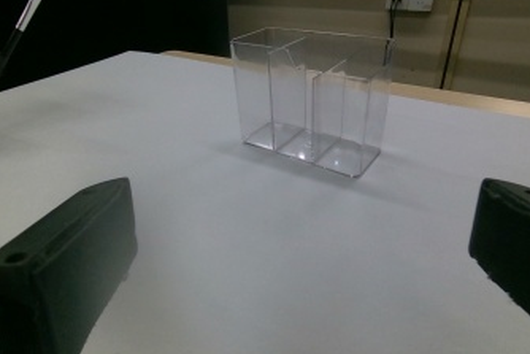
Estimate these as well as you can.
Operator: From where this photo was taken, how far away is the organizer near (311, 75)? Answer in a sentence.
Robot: The distance from the camera to the organizer near (311, 75) is 26.3 cm.
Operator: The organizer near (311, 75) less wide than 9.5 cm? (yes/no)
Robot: no
